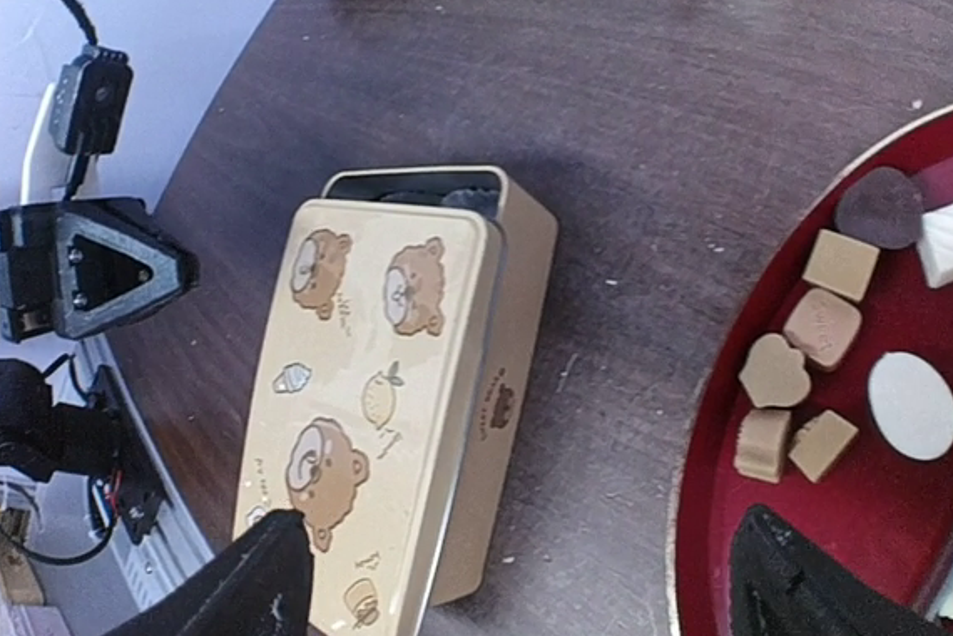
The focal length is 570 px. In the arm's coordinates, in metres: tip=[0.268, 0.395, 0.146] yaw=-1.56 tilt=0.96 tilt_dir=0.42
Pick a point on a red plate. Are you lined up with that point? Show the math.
Red plate: at (888, 512)
Where the gripper would land if it went straight down: (670, 511)
Offset right in the picture ≈ 0.078 m
Offset up in the picture ≈ -0.013 m
Picture right, in the arm's axes = (cos(yaw), sin(yaw)) = (cos(-1.56), sin(-1.56)) = (0.011, -1.000)
Picture up, in the arm's axes = (-sin(yaw), cos(yaw)) = (1.000, 0.011)
Move = offset right × picture right + offset up × picture up = 0.078 × (0.011, -1.000) + (-0.013) × (1.000, 0.011) = (-0.012, -0.078) m
New position = tip + move = (0.268, 0.395) + (-0.012, -0.078) = (0.256, 0.317) m
Length of the move = √((-0.012)² + (-0.078)²) = 0.079 m
Lined up (within 0.02 m)? 0.079 ≥ 0.02, so no
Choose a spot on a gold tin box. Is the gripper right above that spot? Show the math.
Gold tin box: at (402, 332)
Where the gripper would land if it went straight down: (670, 511)
Offset right in the picture ≈ -0.088 m
Offset up in the picture ≈ 0.071 m
Picture right, in the arm's axes = (cos(yaw), sin(yaw)) = (cos(-1.56), sin(-1.56)) = (0.011, -1.000)
Picture up, in the arm's axes = (-sin(yaw), cos(yaw)) = (1.000, 0.011)
Move = offset right × picture right + offset up × picture up = -0.088 × (0.011, -1.000) + 0.071 × (1.000, 0.011) = (0.070, 0.089) m
New position = tip + move = (0.268, 0.395) + (0.070, 0.089) = (0.338, 0.484) m
Length of the move = √(0.070² + 0.089²) = 0.113 m
Lined up (within 0.02 m)? 0.113 ≥ 0.02, so no
